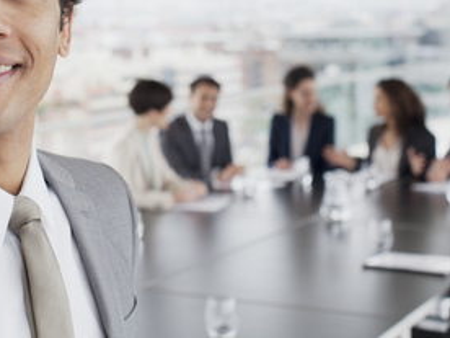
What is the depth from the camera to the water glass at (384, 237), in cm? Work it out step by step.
Opposite edges: (385, 218), (385, 251)
Physical size across the line of sight: about 12.4 cm
Size in the image = 251 - 218 = 33 px
Focal length: about 910 px
Distance = focal length * physical size / size in the image = 910 * 12.4 / 33 = 341.9 cm
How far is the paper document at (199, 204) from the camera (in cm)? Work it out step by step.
Opposite edges: (174, 210), (230, 194)
Physical size across the line of sight: about 28.0 cm
Size in the image = sqrt((230 - 174)^2 + (210 - 194)^2) = 58 px
Distance = focal length * physical size / size in the image = 910 * 28.0 / 58 = 439.3 cm
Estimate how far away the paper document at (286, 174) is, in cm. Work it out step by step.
Opposite edges: (267, 173), (305, 173)
Physical size across the line of sight: about 21.2 cm
Size in the image = 305 - 267 = 38 px
Distance = focal length * physical size / size in the image = 910 * 21.2 / 38 = 507.7 cm
